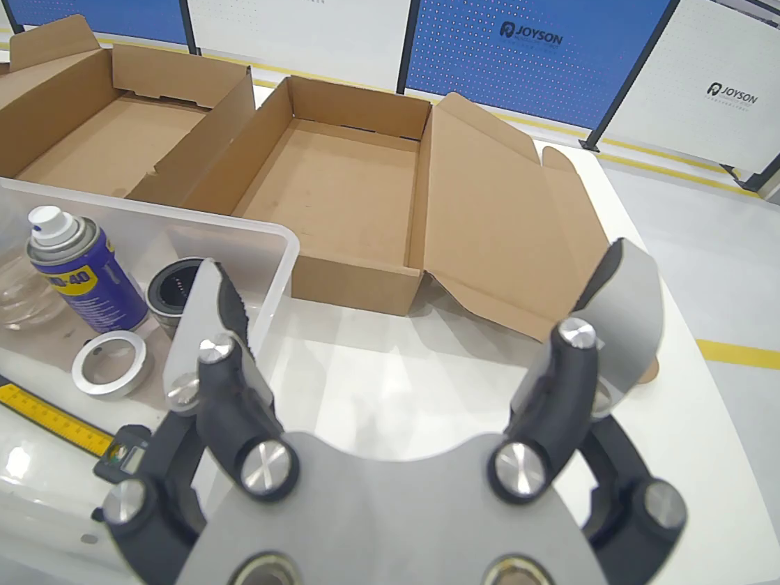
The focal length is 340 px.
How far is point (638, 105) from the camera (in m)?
2.207
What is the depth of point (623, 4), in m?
1.818
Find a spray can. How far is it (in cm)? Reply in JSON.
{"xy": [70, 249], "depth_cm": 19.4}
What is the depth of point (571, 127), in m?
2.401
